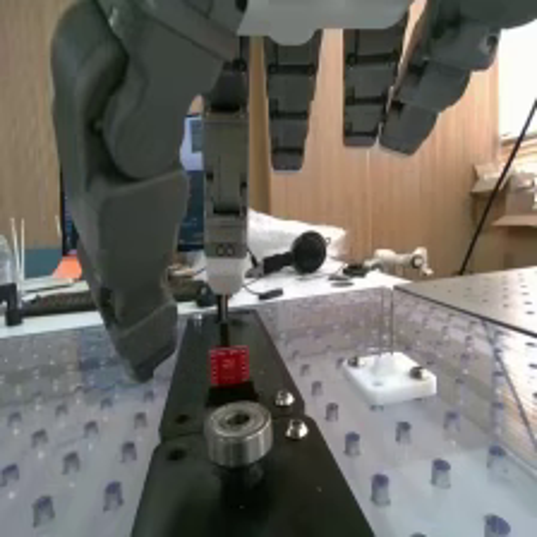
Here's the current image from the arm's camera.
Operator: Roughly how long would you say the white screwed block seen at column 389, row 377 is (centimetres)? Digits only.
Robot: 4
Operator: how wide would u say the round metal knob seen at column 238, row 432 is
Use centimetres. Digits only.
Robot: 2
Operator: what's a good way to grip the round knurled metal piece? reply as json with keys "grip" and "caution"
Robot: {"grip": "pinch it by its ridged sides from above", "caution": "don't bump the small red part right behind it"}
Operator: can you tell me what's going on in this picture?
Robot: a grey robot hand hovers over a black fixture with a small red part and a round metal knob, with a white block on the clear studded surface to the right and a cluttered table behind.
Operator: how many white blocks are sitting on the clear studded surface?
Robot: there is one white block on it.
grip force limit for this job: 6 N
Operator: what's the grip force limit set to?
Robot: 6 N
